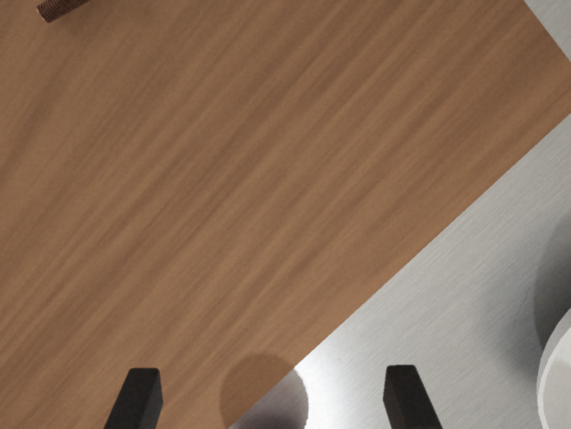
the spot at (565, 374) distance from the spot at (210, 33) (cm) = 30.7
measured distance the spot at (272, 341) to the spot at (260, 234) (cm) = 7.4
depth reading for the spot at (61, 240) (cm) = 23.5
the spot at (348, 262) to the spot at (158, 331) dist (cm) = 12.2
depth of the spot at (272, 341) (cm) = 26.9
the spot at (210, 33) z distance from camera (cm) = 20.2
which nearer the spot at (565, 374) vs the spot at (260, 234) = spot at (260, 234)
